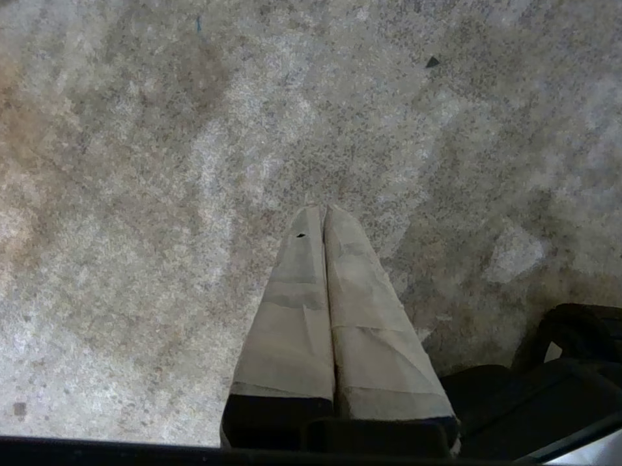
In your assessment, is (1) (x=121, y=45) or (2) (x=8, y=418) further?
(2) (x=8, y=418)

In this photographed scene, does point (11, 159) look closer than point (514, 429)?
No

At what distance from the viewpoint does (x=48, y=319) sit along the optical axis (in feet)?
1.653

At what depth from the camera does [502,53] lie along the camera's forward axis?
458mm

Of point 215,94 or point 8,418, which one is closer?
point 215,94

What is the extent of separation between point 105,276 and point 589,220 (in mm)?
572

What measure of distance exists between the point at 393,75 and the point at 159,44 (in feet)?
0.824

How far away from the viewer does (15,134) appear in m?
0.452

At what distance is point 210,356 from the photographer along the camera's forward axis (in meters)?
0.523

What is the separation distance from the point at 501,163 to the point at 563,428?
0.284 metres

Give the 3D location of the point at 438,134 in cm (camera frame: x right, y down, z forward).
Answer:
(13.7, -10.8, 47.5)

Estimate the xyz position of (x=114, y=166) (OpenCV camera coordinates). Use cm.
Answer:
(-22.4, -7.5, 46.5)

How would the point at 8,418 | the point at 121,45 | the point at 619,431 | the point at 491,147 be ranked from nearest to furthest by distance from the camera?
the point at 619,431 < the point at 121,45 < the point at 491,147 < the point at 8,418

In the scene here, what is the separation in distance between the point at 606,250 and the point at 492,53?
0.869ft

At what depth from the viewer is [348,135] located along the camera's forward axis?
0.470 metres

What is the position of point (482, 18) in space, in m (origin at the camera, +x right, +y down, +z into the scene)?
(0.175, -0.221, 0.450)

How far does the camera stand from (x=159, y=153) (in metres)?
0.464

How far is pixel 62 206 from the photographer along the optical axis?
0.472 metres

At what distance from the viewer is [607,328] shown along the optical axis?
43.1 cm

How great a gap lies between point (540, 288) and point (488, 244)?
8.7 cm

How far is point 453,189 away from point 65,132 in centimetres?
44.2

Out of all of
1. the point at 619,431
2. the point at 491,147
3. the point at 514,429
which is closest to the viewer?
the point at 619,431

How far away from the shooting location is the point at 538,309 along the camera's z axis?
527 mm
